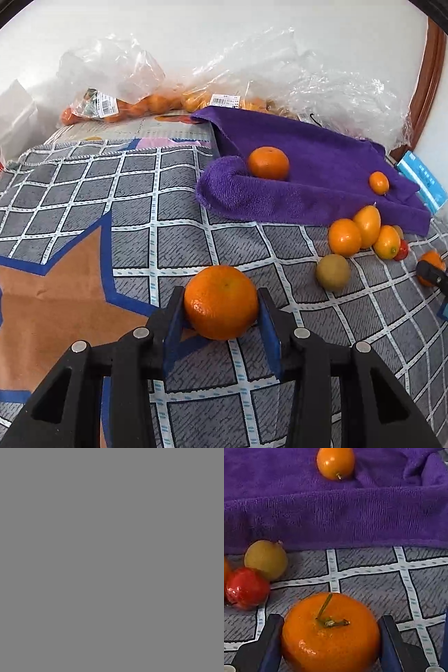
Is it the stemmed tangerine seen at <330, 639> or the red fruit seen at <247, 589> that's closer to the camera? the stemmed tangerine
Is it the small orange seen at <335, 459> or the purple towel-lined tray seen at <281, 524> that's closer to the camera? the purple towel-lined tray
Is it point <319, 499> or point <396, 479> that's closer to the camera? point <319, 499>
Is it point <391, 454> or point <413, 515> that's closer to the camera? point <413, 515>
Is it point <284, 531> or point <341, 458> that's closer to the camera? point <284, 531>
